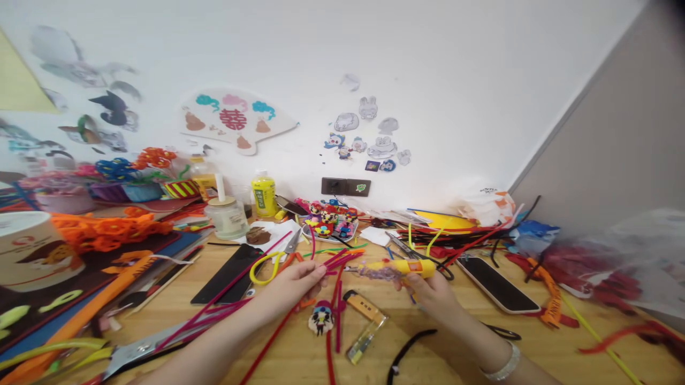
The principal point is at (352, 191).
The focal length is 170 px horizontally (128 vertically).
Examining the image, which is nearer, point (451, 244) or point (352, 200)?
point (451, 244)

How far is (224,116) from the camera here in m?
0.468

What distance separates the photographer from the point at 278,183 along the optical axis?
0.597 m

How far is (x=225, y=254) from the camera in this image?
398 mm

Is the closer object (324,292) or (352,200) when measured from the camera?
(324,292)

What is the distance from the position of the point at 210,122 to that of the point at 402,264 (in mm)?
650

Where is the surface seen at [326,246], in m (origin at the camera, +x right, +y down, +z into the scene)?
(-0.068, 0.190, 0.444)

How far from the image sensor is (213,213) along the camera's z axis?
406 mm

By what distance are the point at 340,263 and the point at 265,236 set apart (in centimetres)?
20.2

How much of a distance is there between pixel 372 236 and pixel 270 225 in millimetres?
296

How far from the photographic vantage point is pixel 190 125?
476 millimetres

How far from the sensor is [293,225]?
0.497 m

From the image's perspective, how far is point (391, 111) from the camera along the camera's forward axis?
1.570ft

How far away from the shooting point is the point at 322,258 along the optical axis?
40.1 centimetres

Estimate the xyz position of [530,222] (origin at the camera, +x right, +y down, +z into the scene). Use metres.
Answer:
(0.529, 0.121, 0.508)

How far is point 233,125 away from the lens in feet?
1.577

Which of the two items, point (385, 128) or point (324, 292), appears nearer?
point (324, 292)

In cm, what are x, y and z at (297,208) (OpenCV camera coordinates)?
(-17.6, 7.2, 54.7)

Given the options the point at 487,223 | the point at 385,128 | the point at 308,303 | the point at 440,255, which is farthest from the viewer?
the point at 487,223

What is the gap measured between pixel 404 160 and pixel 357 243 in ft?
1.228

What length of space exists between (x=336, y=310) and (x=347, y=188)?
0.422m

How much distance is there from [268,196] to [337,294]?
15.21 inches

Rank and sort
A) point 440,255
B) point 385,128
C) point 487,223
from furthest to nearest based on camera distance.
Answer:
point 487,223 > point 385,128 > point 440,255
